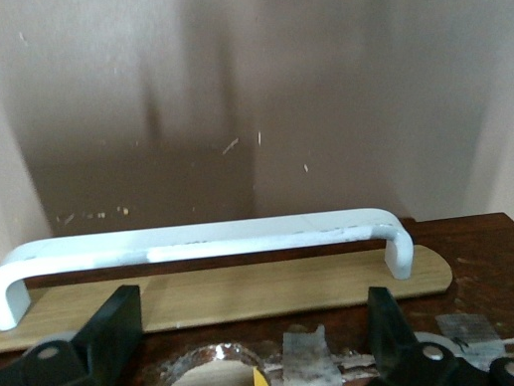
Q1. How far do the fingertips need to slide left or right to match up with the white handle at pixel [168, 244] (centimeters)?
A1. left: 3.6

